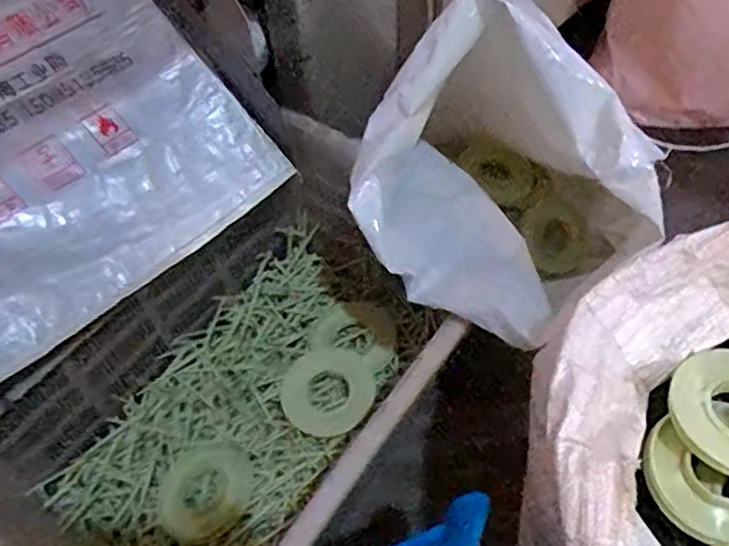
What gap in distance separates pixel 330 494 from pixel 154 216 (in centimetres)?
45.4

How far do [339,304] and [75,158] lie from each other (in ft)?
1.417

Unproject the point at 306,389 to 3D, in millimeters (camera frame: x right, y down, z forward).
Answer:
(-85, 174, 1020)

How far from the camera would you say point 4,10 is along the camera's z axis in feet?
3.003

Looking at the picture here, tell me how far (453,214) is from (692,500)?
0.424 metres

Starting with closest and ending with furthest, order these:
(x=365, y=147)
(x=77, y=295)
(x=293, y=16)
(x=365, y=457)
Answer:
1. (x=365, y=457)
2. (x=365, y=147)
3. (x=77, y=295)
4. (x=293, y=16)

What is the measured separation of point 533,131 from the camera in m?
1.055

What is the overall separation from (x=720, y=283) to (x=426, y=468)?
54.3 centimetres

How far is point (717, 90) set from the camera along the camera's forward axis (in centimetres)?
113.1

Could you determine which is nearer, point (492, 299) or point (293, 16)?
point (492, 299)

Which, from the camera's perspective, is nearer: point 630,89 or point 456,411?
point 456,411

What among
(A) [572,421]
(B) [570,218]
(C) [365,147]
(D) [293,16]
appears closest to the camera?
(A) [572,421]

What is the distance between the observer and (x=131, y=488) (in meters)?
0.963

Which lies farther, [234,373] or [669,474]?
[234,373]

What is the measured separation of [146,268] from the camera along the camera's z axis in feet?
2.941

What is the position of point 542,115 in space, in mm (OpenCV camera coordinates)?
(274, -243, 1034)

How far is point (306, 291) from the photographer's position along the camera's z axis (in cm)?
112.5

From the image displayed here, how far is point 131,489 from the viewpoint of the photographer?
37.87 inches

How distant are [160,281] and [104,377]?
15.3 cm

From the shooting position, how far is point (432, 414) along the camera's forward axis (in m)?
1.034

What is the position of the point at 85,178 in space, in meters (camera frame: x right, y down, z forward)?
(-0.355, -0.120, 0.916)

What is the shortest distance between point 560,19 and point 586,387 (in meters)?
0.970

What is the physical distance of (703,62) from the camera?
3.562 ft
